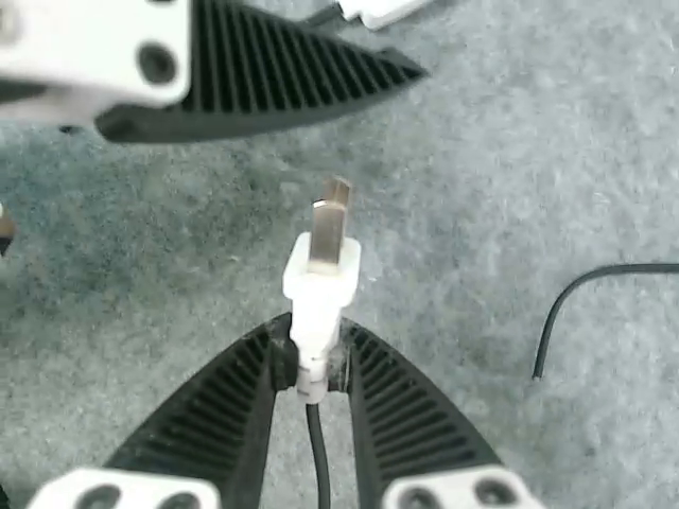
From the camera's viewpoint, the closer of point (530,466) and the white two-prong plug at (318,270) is the white two-prong plug at (318,270).
